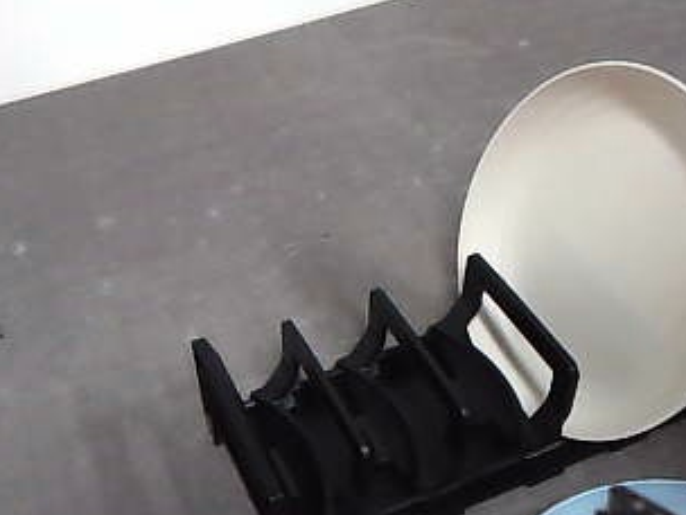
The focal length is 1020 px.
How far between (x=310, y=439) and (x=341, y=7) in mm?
513

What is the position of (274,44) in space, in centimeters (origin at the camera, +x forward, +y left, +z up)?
(92.2, 6.2, 18.9)

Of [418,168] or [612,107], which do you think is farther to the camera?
[418,168]

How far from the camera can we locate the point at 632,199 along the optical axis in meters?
0.56

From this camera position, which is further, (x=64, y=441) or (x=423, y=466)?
(x=64, y=441)

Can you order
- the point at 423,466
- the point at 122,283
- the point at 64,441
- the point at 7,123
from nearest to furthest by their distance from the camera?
1. the point at 423,466
2. the point at 64,441
3. the point at 122,283
4. the point at 7,123

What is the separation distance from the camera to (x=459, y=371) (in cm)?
60.3

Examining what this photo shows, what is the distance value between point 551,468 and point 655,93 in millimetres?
205

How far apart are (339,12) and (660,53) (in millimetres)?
281

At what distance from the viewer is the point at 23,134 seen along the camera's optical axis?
0.84 meters

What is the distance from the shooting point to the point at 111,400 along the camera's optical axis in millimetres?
622

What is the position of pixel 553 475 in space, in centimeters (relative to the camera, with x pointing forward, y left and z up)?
(57.0, -11.7, -12.1)

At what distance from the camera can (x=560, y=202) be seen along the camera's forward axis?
0.60m

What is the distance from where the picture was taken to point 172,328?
0.67 meters

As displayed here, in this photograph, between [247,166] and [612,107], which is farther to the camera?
[247,166]

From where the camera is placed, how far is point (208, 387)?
1.829ft

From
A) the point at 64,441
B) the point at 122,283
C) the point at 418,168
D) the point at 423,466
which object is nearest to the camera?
the point at 423,466

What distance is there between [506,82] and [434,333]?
30.9 cm

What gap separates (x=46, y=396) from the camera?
62.7cm

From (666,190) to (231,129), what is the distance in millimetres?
387

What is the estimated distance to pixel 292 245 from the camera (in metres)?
0.72

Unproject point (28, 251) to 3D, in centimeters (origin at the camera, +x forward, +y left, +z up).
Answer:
(72.8, 22.7, 0.4)

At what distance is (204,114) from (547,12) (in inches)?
12.60
